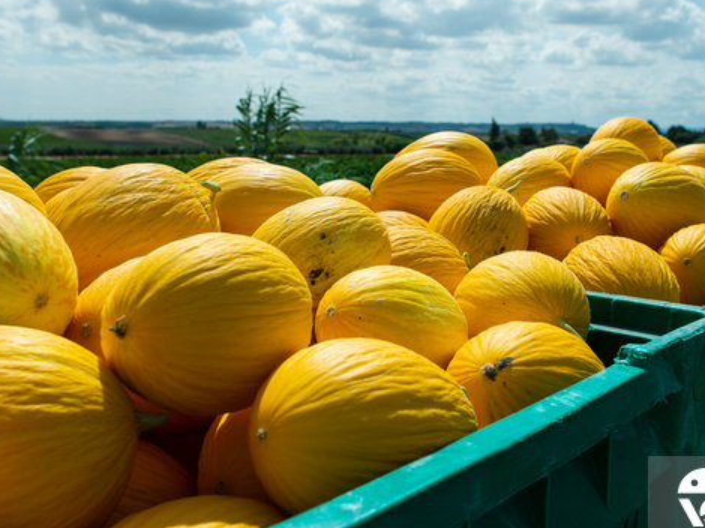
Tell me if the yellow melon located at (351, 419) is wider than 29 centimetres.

no

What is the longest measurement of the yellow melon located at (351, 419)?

approx. 21.0 centimetres

